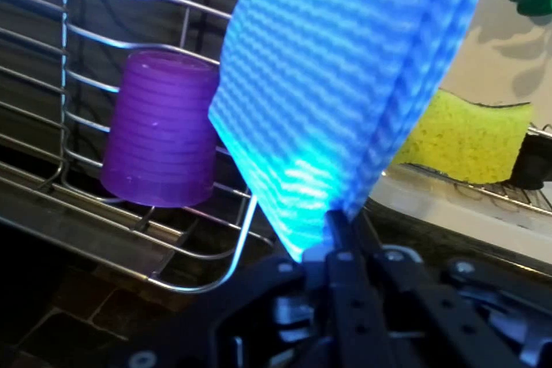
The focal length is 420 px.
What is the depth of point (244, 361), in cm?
11.0
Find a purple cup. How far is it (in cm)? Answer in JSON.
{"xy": [161, 145], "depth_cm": 25.4}
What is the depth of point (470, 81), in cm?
49.8
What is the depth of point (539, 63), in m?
0.475
